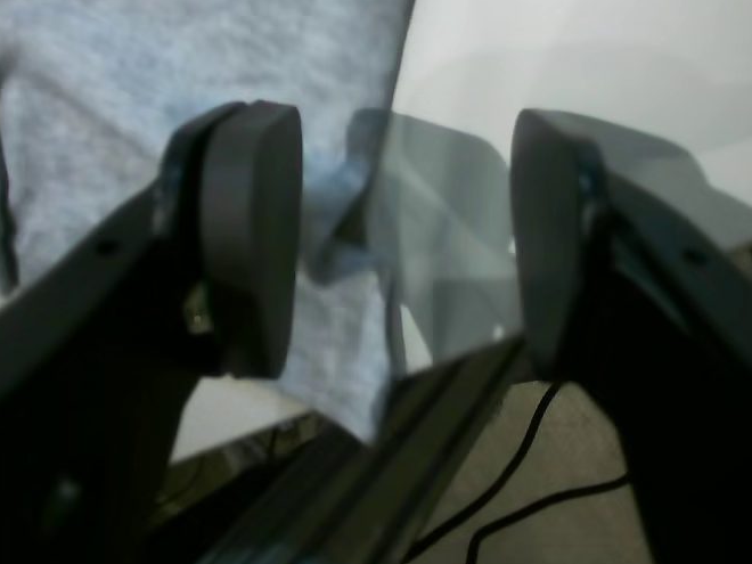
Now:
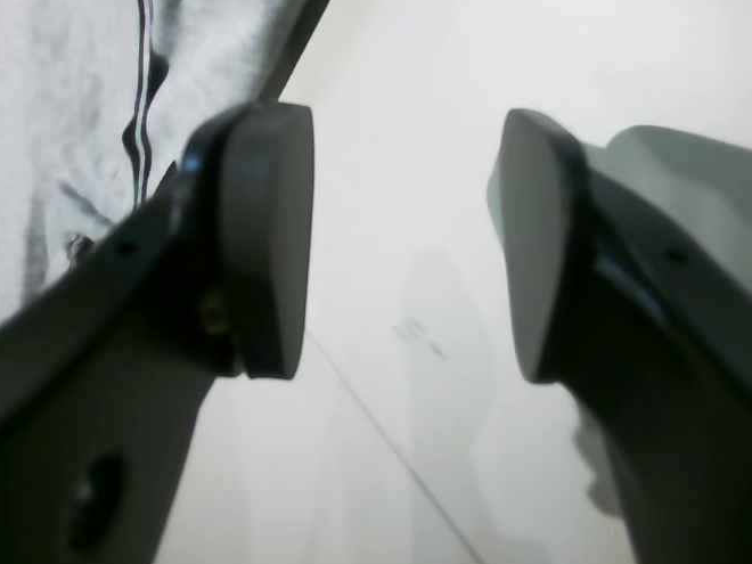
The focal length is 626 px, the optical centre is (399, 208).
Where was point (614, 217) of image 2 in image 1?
on the gripper
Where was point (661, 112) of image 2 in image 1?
out of view
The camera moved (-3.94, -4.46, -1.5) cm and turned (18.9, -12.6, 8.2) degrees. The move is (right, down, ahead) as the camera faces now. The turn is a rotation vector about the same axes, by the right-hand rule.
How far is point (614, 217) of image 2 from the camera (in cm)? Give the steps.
Same point in image 1: it moves with the camera, so can't triangulate
Estimated depth ≈ 8.3 cm
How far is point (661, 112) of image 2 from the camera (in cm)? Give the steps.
Same point in image 1: out of view, so can't triangulate
Estimated depth ≈ 12.7 cm
